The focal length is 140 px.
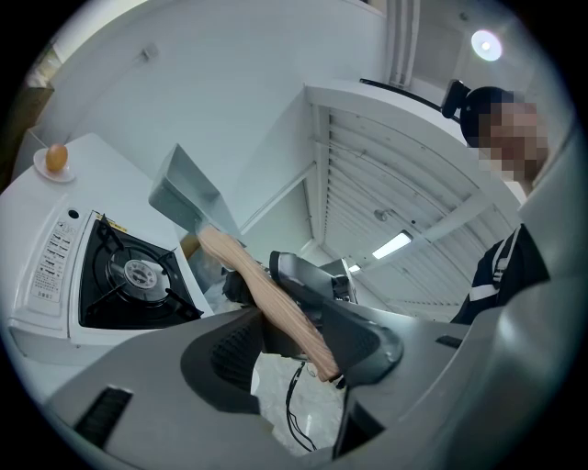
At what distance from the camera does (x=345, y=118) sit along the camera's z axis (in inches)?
52.63

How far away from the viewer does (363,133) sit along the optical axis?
1342 millimetres

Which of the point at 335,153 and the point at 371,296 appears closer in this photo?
the point at 335,153

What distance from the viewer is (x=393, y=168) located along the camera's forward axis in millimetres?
1386

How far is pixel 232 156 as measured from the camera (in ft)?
3.746

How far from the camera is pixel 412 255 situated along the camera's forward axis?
2109mm

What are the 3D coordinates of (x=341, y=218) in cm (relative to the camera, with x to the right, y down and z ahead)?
(116.7, -40.8, 335.7)

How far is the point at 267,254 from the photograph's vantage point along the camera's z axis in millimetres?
3456

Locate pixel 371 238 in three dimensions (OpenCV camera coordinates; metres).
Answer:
(1.732, 0.069, 2.891)

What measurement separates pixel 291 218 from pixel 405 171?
2321 mm

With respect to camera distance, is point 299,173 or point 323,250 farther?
point 323,250

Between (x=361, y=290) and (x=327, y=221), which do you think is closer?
(x=327, y=221)

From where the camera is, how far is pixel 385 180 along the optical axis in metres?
1.603

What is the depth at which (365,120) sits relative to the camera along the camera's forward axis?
118.7 centimetres

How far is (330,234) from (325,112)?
376.3 centimetres

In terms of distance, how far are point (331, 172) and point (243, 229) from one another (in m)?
1.807

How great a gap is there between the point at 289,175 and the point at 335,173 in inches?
35.93
